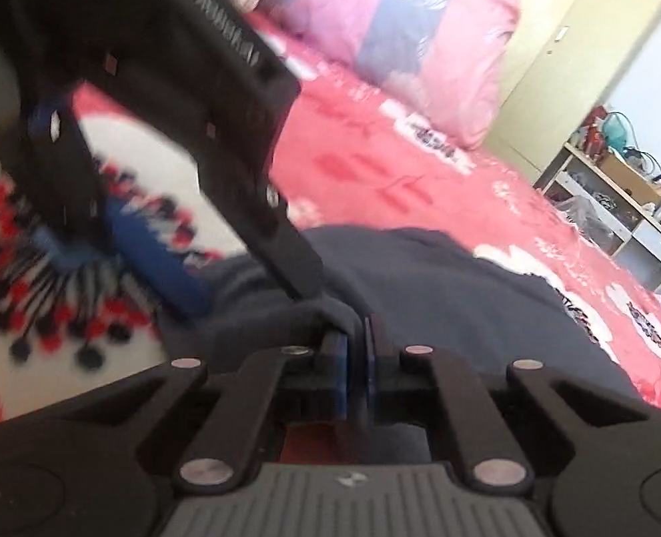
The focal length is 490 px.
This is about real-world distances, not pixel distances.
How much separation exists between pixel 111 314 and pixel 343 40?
88.7 cm

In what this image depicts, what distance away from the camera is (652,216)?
1.92 metres

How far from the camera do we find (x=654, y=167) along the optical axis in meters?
2.11

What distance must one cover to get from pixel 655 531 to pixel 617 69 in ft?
7.83

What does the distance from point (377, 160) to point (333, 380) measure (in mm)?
579

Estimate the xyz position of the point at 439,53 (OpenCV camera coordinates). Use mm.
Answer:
(223, -438, 924)

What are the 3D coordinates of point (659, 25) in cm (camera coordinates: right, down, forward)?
(176.2, -124.3, 195.6)

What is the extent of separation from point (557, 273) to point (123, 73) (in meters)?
0.77

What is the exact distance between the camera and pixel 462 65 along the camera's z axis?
37.13 inches

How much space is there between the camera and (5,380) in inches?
5.90

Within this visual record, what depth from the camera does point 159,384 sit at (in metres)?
0.08

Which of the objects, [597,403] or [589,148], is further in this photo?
[589,148]

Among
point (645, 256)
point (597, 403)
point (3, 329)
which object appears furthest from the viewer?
point (645, 256)

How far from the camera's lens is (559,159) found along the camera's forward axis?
2.12 m

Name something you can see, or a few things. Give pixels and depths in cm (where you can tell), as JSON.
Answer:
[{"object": "white shelf", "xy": [624, 207], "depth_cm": 197.5}, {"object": "yellow wardrobe", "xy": [577, 21], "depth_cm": 186.1}, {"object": "garment", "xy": [477, 307]}]

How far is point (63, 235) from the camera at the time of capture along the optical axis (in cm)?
17.8

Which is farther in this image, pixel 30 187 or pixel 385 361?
pixel 30 187

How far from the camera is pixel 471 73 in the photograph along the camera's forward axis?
958 millimetres
